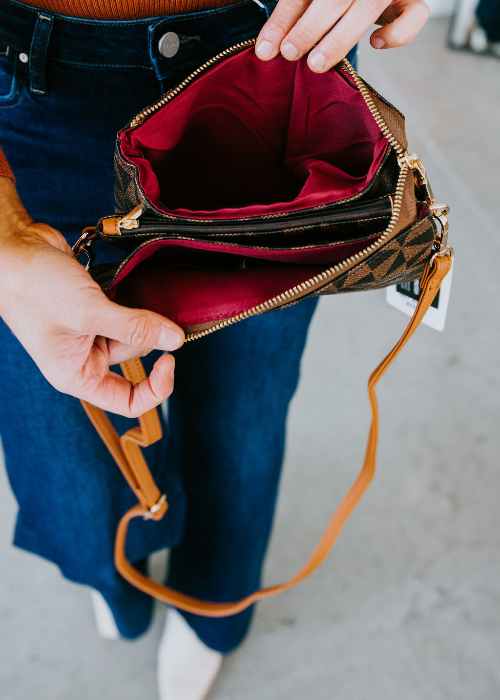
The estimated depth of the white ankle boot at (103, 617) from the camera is 950 millimeters.
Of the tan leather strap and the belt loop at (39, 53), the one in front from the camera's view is the belt loop.
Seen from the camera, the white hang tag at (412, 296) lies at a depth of 594 millimeters.
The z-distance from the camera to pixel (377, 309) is 1328 millimeters.
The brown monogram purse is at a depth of 492 millimeters.
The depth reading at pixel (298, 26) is 498 millimeters.
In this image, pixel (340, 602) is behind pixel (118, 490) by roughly 293 millimeters.
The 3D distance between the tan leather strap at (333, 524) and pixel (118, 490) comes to 218 millimeters.
